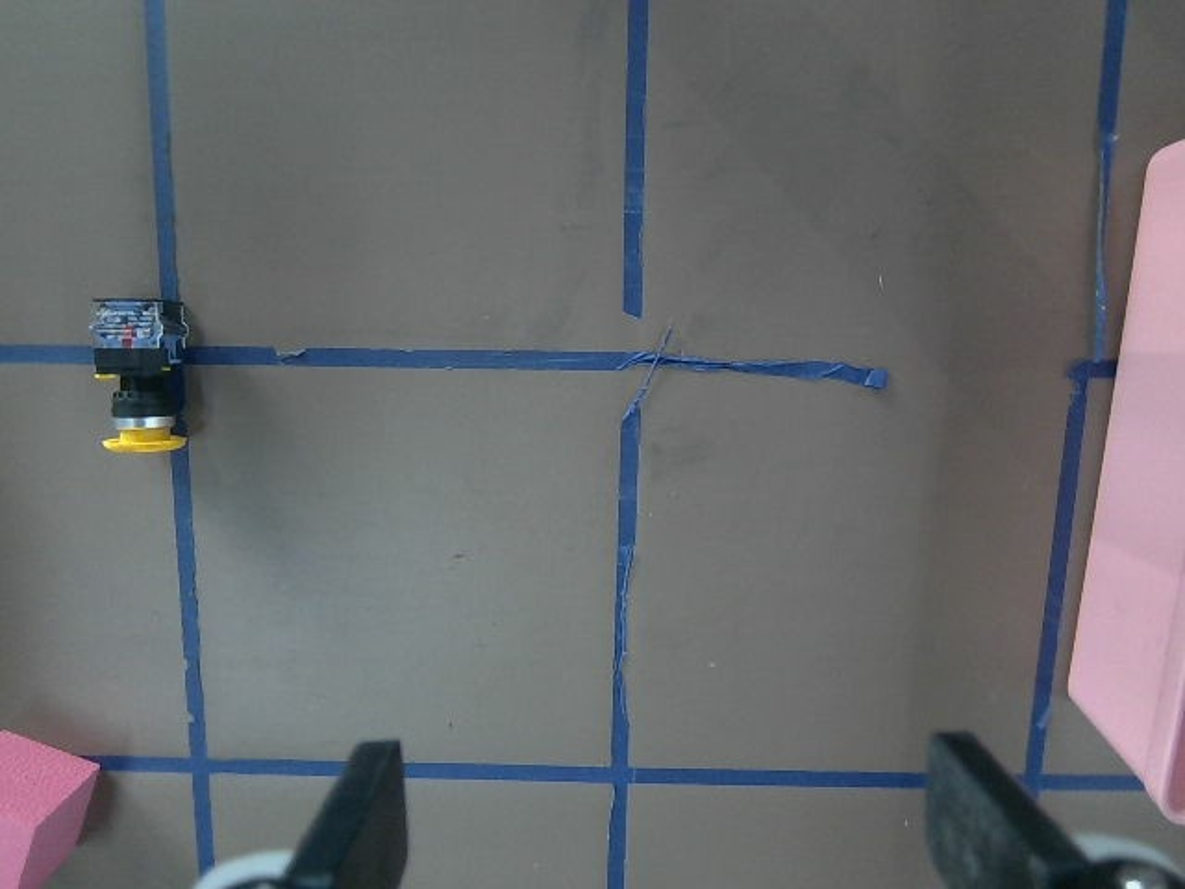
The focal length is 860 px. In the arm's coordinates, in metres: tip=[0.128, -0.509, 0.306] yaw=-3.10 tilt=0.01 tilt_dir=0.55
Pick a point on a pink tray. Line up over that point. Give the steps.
Pink tray: pixel (1130, 643)
Going straight down, the gripper lands at: (627, 494)
Error right in the picture ≈ 0.242 m
Error up in the picture ≈ -0.070 m
Picture right, in the arm's axes = (cos(yaw), sin(yaw)) = (cos(-3.10), sin(-3.10)) = (-0.999, -0.042)
Picture up, in the arm's axes = (-sin(yaw), cos(yaw)) = (0.042, -0.999)
Move = error right × picture right + error up × picture up = 0.242 × (-0.999, -0.042) + (-0.070) × (0.042, -0.999) = (-0.245, 0.060) m
Goal = tip + move = (0.128, -0.509) + (-0.245, 0.060) = (-0.117, -0.449) m
Length of the move = √((-0.245)² + 0.060²) = 0.252 m
Lined up before the move (within 0.02 m)? 0.252 ≥ 0.02, so no
